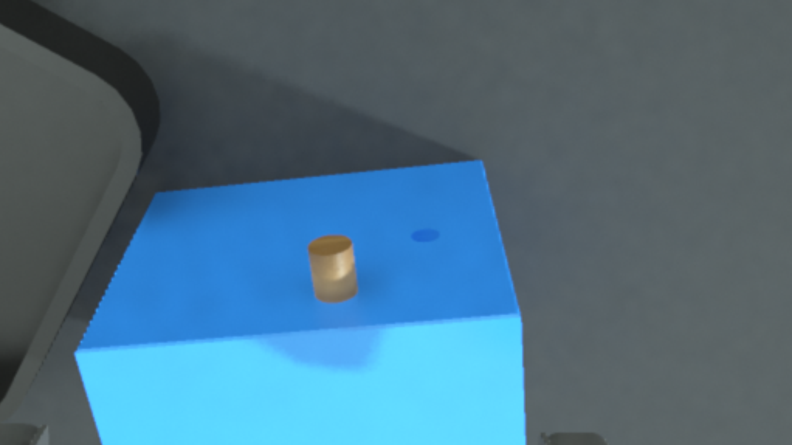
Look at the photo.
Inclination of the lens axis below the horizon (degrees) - 64°
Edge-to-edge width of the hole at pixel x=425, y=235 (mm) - 6 mm
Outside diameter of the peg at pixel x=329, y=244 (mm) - 8 mm
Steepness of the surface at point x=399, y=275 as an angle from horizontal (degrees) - 90°
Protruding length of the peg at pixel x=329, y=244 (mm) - 10 mm
